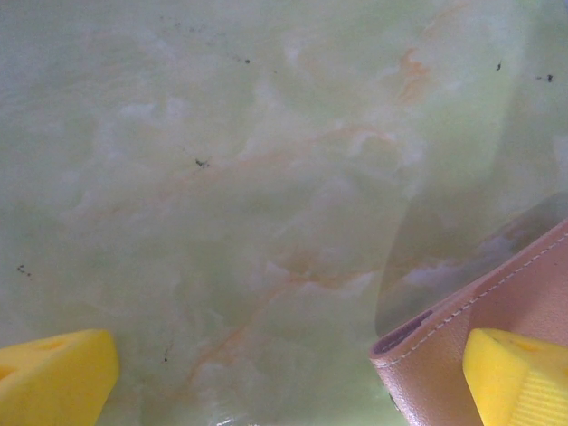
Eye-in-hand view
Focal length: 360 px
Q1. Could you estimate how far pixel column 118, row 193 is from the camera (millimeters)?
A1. Around 93 mm.

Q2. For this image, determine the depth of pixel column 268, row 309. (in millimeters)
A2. Close to 98 mm.

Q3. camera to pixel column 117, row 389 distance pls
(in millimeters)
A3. The depth is 94 mm.

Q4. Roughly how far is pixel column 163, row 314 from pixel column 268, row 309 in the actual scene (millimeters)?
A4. That's roughly 28 mm.

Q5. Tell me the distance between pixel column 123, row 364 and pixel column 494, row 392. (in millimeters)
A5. Roughly 91 mm in a straight line.

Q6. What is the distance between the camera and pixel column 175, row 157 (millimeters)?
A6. I'd say 95 mm.

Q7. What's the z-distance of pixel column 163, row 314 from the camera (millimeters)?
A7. Roughly 95 mm from the viewpoint.

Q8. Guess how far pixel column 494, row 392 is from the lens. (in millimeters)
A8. About 79 mm.

